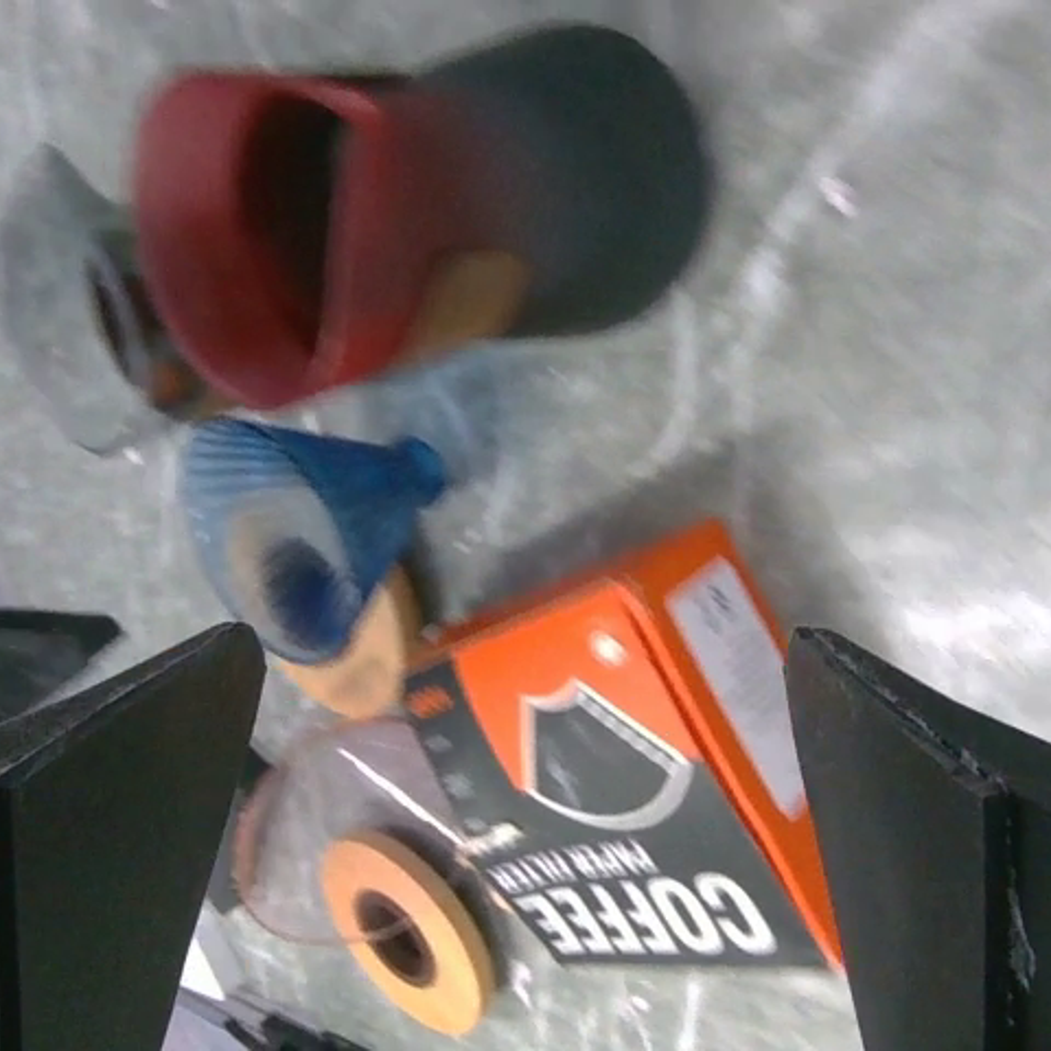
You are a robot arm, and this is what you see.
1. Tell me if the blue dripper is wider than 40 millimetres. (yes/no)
yes
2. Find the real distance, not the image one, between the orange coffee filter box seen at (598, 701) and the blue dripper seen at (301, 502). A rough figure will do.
That's roughly 123 millimetres.
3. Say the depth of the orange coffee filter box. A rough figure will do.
Roughly 290 millimetres from the viewpoint.
